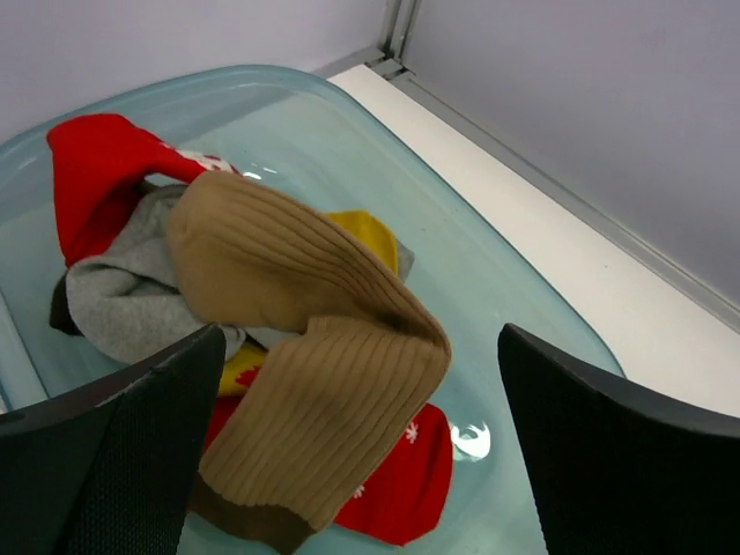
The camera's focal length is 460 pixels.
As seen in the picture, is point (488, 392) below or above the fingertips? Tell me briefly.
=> In the picture, point (488, 392) is below the fingertips.
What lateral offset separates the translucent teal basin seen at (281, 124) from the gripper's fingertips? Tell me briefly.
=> Close to 77 millimetres left.
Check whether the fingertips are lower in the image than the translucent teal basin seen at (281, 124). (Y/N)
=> Y.
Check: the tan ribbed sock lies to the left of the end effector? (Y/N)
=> Y.
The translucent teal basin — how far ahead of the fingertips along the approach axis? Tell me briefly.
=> 297 millimetres along the approach axis.
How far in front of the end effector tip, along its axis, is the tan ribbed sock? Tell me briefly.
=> About 19 millimetres, forward only.
